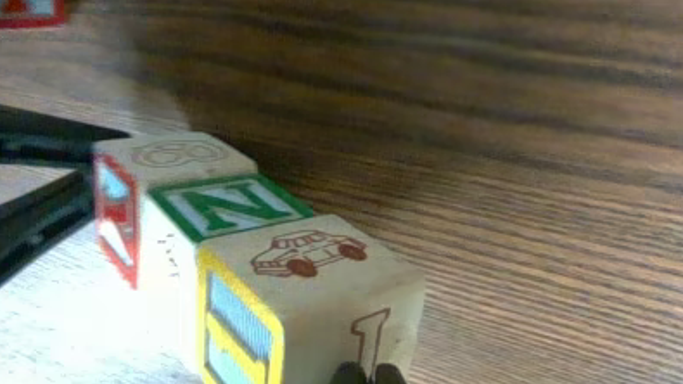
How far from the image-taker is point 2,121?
0.132 metres

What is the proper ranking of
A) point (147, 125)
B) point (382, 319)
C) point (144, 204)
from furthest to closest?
point (147, 125), point (144, 204), point (382, 319)

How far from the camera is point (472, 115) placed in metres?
0.122

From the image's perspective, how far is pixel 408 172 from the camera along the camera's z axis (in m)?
0.134

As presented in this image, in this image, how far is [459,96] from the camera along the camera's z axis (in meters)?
0.122

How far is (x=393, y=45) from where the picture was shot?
12.7cm

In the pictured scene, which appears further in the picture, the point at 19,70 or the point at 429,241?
the point at 19,70

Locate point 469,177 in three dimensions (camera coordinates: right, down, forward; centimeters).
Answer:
(2.9, -0.3, 12.6)

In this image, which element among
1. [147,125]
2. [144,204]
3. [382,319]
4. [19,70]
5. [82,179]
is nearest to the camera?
[382,319]

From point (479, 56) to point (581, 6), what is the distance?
0.022 meters

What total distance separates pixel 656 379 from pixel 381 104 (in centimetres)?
8.5

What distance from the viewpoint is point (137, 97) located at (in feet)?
0.581

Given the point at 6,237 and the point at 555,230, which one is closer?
the point at 555,230

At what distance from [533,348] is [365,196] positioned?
2.12 inches

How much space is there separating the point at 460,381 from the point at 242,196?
7.2 cm

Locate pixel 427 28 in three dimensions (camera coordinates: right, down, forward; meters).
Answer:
(0.019, -0.036, 0.122)

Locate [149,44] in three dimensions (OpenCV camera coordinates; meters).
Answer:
(-0.057, -0.044, 0.168)

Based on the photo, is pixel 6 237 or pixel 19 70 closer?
pixel 6 237

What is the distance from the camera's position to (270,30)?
0.144m

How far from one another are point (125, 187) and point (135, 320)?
9.7 cm

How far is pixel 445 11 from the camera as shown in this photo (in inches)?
4.69

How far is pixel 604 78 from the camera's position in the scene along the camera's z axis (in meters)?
0.106
